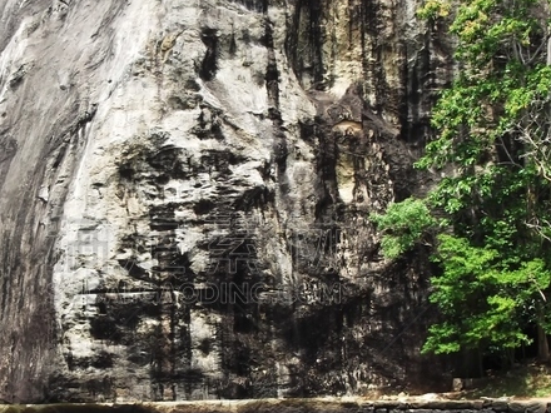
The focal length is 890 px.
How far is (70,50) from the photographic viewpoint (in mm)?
18622

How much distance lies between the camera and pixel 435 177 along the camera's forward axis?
18.2 meters

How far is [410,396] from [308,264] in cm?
300

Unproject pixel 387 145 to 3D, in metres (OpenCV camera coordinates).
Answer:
(2.22, -1.20, 18.08)

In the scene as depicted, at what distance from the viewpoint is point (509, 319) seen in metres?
15.7

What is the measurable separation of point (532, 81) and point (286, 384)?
701 centimetres

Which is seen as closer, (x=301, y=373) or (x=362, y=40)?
(x=301, y=373)

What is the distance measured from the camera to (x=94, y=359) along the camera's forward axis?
1477cm

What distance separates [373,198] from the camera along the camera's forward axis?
17467mm

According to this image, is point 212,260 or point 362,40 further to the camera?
point 362,40

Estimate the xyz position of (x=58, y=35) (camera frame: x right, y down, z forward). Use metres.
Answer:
(-4.77, -3.76, 19.38)

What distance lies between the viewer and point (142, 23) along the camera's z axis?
56.5ft

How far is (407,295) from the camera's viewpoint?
55.6ft

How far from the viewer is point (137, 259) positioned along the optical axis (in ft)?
50.4

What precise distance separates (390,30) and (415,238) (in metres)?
4.99

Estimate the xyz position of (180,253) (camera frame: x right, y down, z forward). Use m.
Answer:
(-1.66, 0.82, 15.49)

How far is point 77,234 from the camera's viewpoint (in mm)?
15458

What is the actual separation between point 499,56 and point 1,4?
11920 millimetres

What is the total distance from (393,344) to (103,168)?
6.27m

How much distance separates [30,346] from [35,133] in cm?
467

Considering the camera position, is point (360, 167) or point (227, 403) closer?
point (227, 403)
